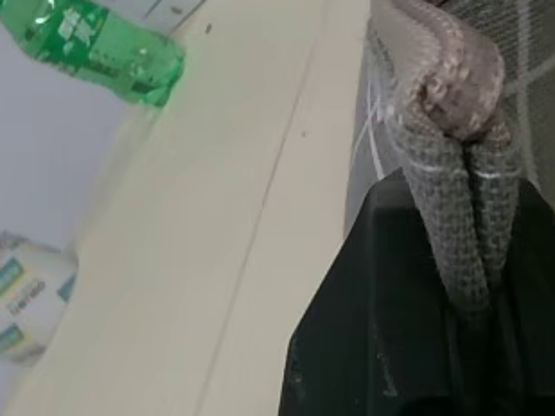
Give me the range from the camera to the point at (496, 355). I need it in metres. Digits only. 0.063
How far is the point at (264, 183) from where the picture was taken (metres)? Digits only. 0.326
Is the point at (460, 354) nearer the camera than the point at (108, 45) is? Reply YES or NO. YES
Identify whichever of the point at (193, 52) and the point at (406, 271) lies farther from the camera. point at (193, 52)
